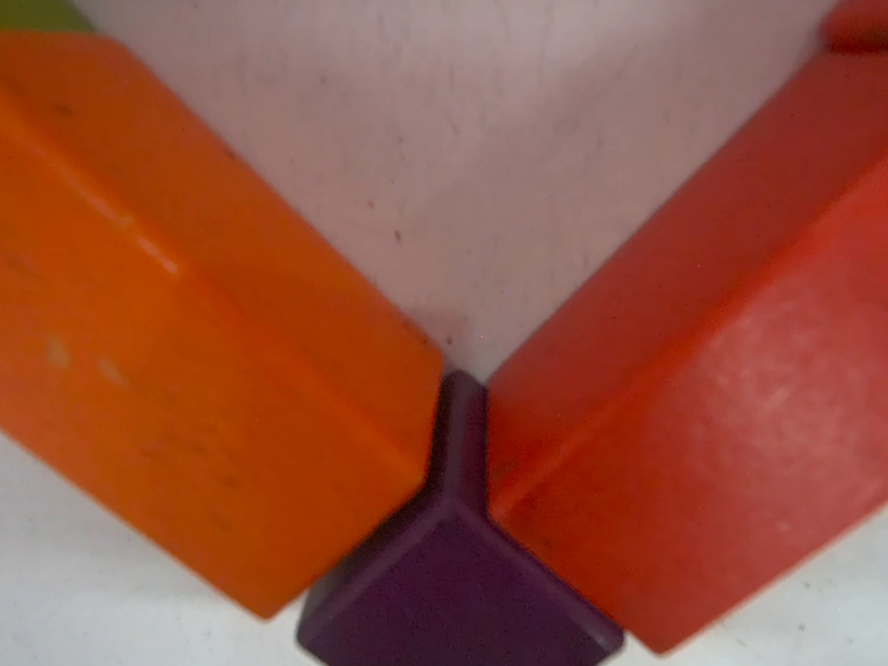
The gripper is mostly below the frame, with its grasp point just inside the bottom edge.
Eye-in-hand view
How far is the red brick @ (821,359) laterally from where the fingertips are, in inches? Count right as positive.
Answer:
+1.3
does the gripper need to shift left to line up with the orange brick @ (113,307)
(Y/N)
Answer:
Y.
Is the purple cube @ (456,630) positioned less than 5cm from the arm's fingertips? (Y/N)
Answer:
Y.
